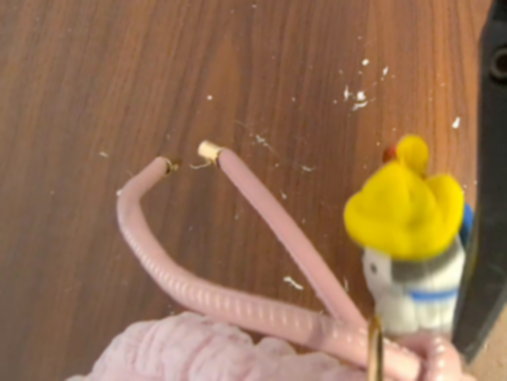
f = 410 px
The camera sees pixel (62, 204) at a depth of 29.3 cm.
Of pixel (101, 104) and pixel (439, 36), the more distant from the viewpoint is pixel (101, 104).
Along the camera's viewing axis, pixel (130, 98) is 29.7 cm out.
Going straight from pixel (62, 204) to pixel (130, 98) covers 7.2 cm.
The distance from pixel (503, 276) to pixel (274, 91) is 21.2 cm.
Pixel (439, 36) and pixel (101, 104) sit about 22.4 cm from each other.
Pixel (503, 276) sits 7.7 cm from the camera.
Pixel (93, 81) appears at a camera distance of 30.7 cm.
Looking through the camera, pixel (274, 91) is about 27.0 cm away.
